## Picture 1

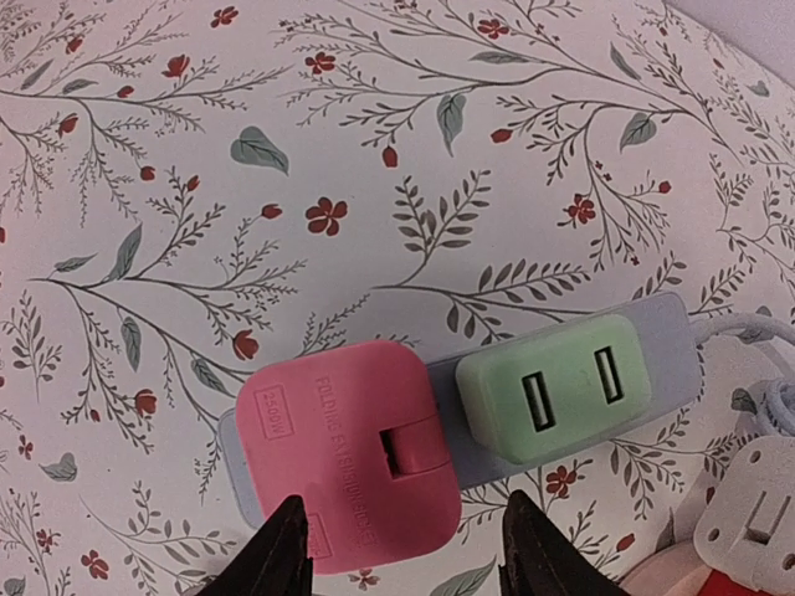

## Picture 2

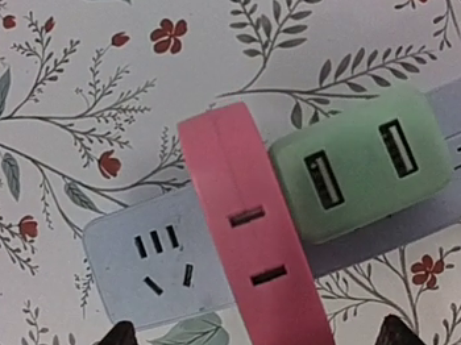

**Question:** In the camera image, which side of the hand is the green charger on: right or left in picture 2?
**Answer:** Right.

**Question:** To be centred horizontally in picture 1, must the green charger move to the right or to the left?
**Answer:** Left.

